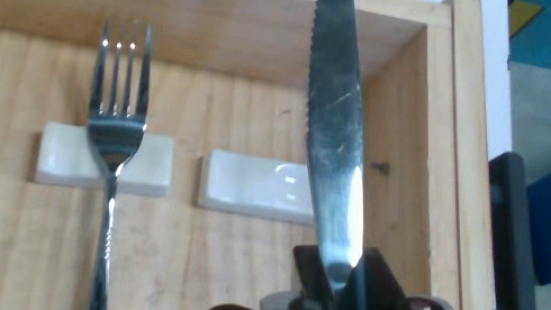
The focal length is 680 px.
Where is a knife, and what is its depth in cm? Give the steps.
Pixel: (335, 130)
Endpoints: (308, 110), (361, 110)
Apparent span = 361 - 308 = 53 px
Physical span ≈ 1.3 cm
Depth = focal length · physical span / apparent span = 680 · 1.3 / 53 = 16.7 cm
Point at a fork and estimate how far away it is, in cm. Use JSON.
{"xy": [108, 210], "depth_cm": 36.9}
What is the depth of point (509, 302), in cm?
38.9
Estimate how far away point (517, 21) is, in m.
1.159
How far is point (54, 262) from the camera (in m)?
0.368
